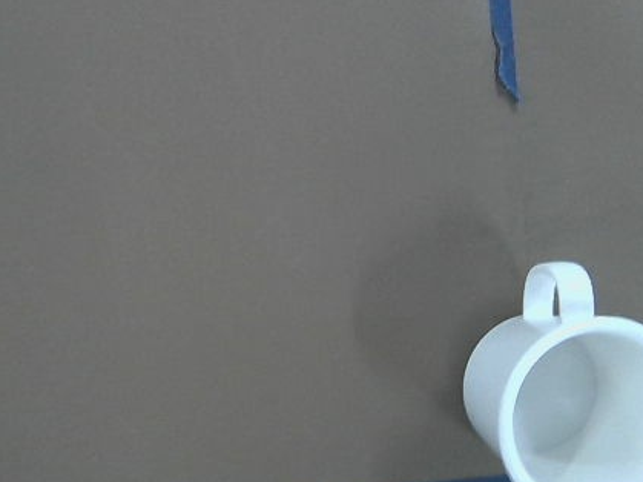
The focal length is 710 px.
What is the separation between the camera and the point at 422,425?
322 millimetres

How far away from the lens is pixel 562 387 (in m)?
0.316

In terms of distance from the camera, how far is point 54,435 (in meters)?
0.309

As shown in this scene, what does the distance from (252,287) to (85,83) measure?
0.115m

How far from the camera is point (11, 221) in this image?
308 millimetres

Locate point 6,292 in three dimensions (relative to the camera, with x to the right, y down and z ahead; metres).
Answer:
(-0.136, 0.022, 0.307)

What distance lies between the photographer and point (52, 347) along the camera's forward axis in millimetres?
309

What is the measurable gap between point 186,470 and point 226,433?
24 mm

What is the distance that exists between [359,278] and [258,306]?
47 mm

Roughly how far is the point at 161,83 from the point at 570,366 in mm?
219

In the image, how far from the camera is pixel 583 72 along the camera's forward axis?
0.330m

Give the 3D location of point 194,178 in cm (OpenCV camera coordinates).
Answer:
(-5.6, -2.7, 31.5)

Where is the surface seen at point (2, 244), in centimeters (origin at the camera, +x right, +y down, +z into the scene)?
(-13.8, 0.2, 30.7)

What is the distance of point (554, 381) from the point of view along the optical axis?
316 millimetres

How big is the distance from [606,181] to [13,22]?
0.274 meters

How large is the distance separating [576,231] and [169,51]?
201mm

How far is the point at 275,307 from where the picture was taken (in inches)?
12.48

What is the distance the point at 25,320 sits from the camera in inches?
12.12
